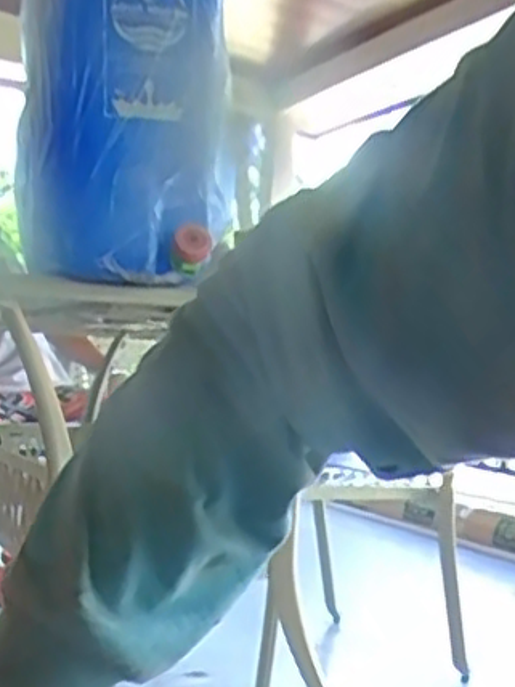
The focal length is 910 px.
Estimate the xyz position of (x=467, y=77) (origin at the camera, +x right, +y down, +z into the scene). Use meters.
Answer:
(0.070, -0.088, 0.315)

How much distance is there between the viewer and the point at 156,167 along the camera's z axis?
92.8 cm

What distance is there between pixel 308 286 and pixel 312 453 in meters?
0.09

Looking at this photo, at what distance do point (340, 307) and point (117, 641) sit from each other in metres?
0.17

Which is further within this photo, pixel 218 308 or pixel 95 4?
pixel 95 4

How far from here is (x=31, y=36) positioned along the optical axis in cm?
111.9

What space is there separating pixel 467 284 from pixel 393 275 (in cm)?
3.6

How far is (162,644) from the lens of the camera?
0.39 metres

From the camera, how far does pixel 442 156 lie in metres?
0.31

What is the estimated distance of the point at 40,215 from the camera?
98.9 cm

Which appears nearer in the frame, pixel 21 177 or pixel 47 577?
pixel 47 577

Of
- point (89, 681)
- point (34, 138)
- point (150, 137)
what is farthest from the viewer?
point (34, 138)

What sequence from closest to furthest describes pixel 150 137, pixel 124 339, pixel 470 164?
pixel 470 164, pixel 150 137, pixel 124 339

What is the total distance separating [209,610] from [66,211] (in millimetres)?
618

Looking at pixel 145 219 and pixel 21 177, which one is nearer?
pixel 145 219

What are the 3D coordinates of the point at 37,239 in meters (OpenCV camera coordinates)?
(-0.242, -0.114, 1.001)

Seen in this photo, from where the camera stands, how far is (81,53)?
944 mm

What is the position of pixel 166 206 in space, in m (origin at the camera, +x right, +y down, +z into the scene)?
(-0.095, -0.140, 0.944)

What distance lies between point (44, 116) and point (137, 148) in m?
0.14

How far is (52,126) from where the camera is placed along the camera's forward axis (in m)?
0.97

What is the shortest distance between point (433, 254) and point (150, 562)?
183 mm

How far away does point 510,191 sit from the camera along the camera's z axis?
0.28m

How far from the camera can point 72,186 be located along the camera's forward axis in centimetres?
93.9
